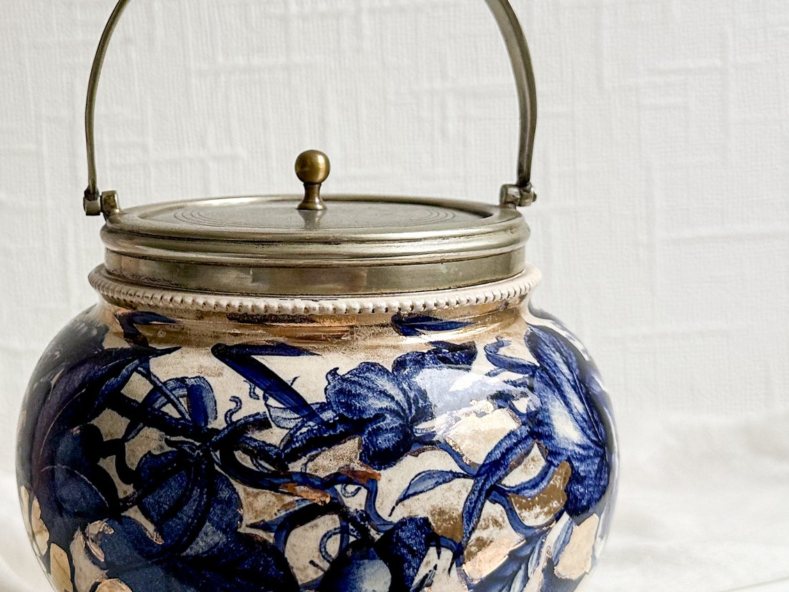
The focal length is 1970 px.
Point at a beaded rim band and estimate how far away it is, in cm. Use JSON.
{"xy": [309, 305], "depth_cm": 47.3}
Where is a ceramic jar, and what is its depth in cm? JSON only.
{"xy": [319, 441], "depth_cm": 46.2}
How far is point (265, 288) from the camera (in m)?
0.48
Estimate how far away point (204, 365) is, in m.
0.48
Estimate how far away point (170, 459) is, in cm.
46.9
